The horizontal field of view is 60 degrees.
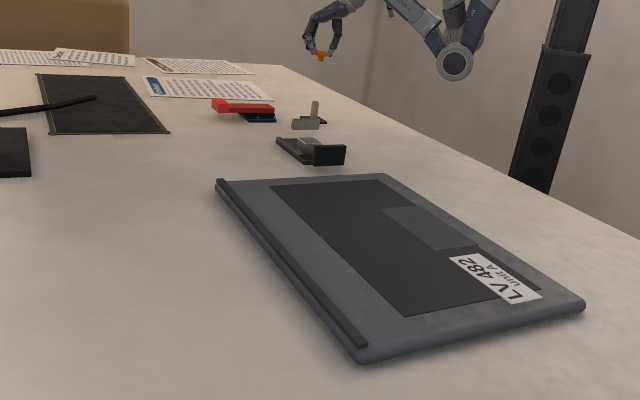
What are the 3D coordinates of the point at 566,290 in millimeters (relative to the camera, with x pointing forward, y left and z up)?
(793, -351, -129)

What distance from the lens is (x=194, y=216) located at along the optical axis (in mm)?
911

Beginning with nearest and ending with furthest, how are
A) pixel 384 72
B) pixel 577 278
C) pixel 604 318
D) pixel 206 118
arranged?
pixel 604 318
pixel 577 278
pixel 206 118
pixel 384 72

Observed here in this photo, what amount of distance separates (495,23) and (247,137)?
102.76 inches

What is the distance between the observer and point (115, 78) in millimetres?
1752

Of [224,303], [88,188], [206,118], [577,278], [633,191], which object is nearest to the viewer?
[224,303]

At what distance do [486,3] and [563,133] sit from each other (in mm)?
436

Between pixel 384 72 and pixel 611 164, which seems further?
pixel 384 72

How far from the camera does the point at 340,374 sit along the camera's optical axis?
0.596m

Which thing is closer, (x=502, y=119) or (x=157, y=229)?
(x=157, y=229)

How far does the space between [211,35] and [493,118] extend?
2.040 metres

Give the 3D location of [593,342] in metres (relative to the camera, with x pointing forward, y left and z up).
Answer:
(0.718, -0.353, -0.184)

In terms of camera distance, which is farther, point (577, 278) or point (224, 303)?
point (577, 278)

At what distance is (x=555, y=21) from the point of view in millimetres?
1449

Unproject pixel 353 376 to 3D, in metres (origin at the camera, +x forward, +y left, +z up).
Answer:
(0.596, -0.036, -0.189)

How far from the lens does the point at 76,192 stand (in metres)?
0.938

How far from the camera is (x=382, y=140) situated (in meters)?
1.500

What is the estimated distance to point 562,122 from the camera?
1.505 metres

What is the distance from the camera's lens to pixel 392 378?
601mm

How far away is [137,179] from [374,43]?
3.875 metres

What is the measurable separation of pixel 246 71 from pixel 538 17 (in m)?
1.899

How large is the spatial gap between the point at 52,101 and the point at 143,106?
0.220 m

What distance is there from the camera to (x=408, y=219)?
954 mm
